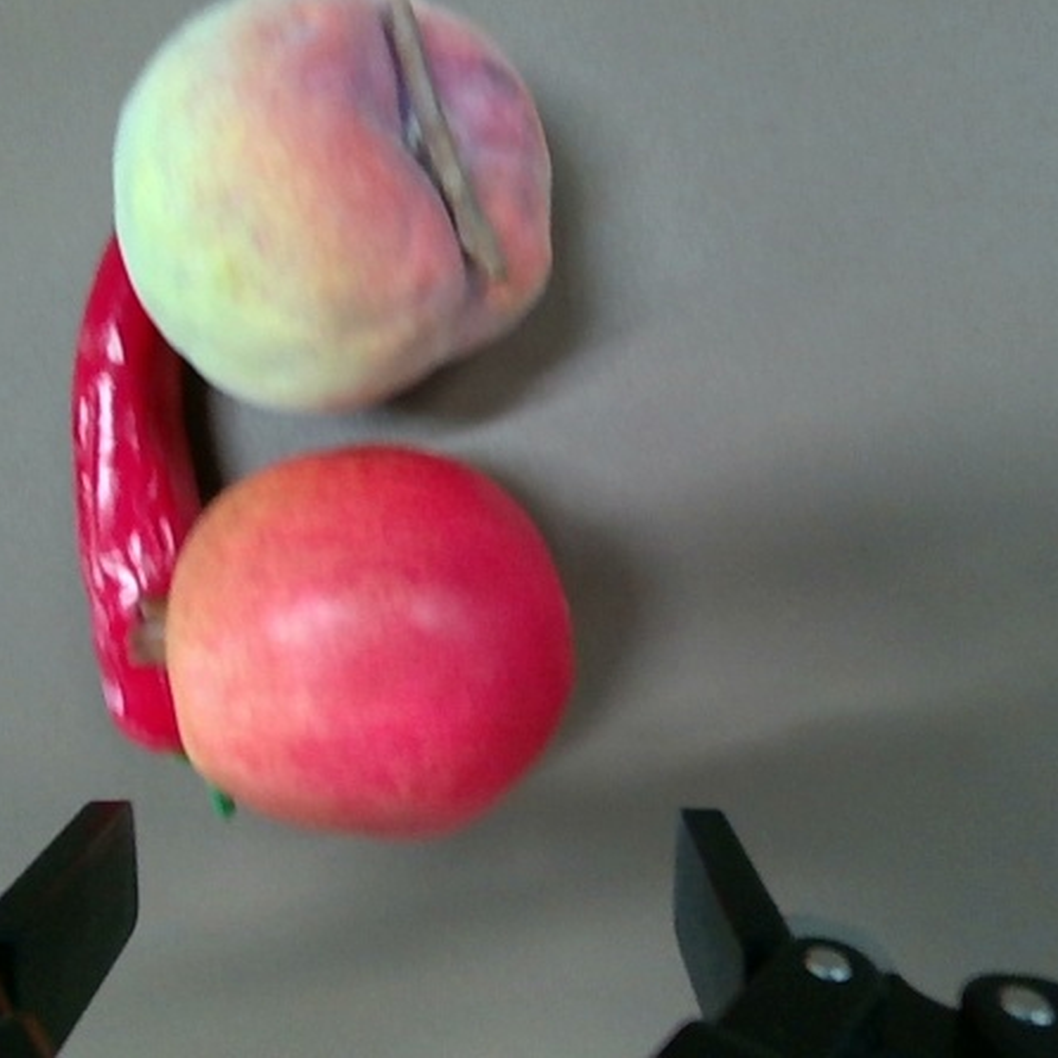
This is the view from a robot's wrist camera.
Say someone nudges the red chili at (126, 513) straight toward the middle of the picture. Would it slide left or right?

Right.

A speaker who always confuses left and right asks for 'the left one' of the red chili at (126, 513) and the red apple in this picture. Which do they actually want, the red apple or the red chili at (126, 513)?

The red apple.

